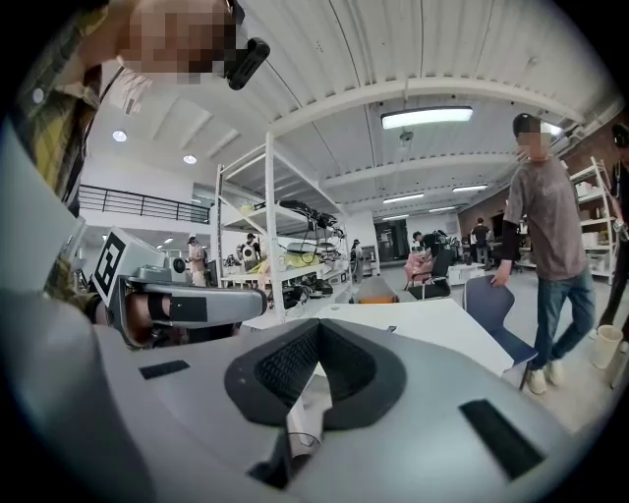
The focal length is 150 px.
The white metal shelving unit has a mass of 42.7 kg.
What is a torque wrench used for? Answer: A torque wrench is used to tighten a nut or bolt to a specific torque.
I want to know how far the point @ x=432, y=324 is from pixel x=420, y=291. Round it. Tell me briefly. Answer: About 1.7 m apart.
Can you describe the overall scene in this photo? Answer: This is a fisheye view of a large, bright indoor workspace, with grey gripper parts in the foreground and a white tabletop beyond them. White metal shelves hold cables and equipment, and several people are spread around the room. Long ceiling lights hang overhead, and a railing runs along an upper level on the left.
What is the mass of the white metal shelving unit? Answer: The white metal shelving unit has a mass of 42.7 kg.
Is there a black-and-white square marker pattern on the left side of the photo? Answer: Yes, there is.
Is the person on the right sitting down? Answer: No, they are standing.
